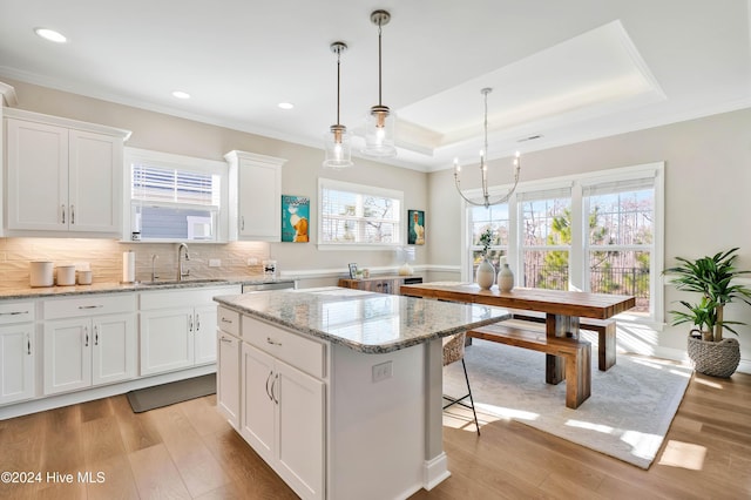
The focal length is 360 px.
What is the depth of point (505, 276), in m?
3.961
